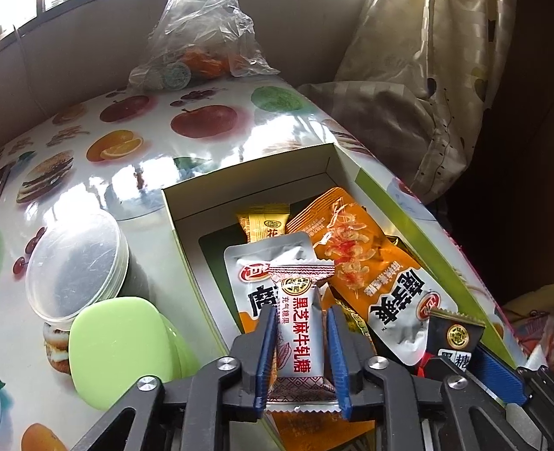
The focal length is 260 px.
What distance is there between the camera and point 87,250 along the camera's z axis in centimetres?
10.9

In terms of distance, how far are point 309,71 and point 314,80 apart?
3.1 cm

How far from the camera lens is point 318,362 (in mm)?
96

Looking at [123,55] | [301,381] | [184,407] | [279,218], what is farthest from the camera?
[123,55]

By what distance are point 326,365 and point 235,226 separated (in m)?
0.124

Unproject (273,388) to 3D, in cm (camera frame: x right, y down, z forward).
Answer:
(-0.3, 6.9, 9.7)

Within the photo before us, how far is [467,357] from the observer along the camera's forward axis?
0.099 m

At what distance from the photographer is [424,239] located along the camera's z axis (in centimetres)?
16.2

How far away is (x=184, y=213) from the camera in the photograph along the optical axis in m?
0.190

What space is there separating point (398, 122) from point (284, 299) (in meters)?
0.516

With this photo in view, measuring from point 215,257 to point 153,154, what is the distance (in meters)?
0.152

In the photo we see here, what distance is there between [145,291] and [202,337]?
45mm

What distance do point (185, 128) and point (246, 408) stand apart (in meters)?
0.294

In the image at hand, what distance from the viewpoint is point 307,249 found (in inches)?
6.31

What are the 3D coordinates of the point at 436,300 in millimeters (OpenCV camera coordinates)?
(98, 45, 136)

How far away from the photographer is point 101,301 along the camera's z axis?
9.6cm

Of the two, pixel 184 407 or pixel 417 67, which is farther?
pixel 417 67

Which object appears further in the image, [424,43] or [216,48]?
[424,43]

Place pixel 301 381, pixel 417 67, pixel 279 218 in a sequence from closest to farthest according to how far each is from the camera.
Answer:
pixel 301 381 → pixel 279 218 → pixel 417 67

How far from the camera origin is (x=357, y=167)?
20.3 centimetres

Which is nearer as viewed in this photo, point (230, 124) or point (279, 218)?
point (279, 218)

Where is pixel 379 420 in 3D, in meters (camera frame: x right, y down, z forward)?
(0.029, 0.056, 0.057)

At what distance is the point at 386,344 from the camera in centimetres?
13.2
